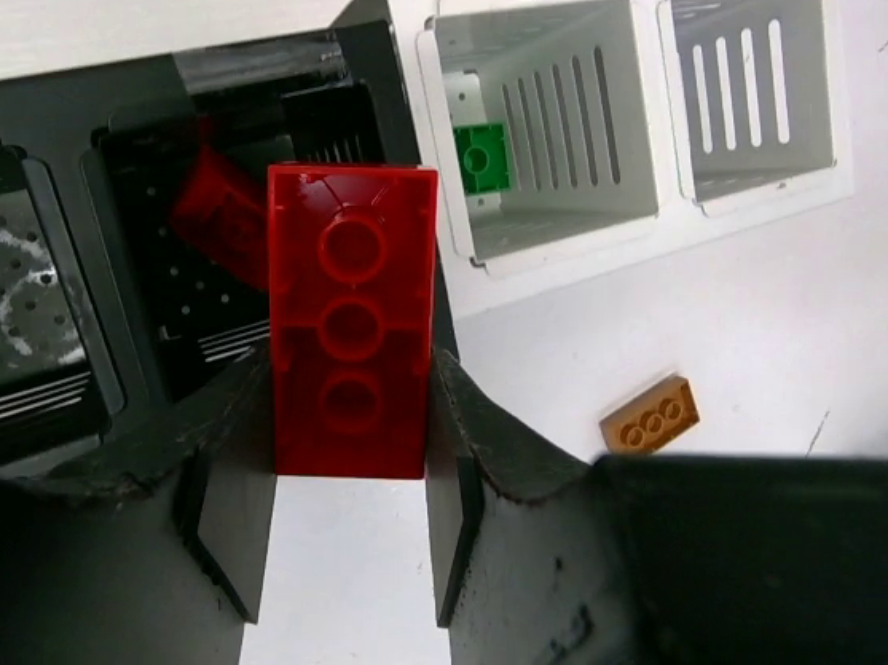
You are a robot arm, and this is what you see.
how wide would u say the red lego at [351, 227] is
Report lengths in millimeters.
31
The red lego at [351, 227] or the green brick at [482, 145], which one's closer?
red lego
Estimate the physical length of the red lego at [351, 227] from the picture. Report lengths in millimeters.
62
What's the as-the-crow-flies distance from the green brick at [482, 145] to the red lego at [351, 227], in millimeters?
192
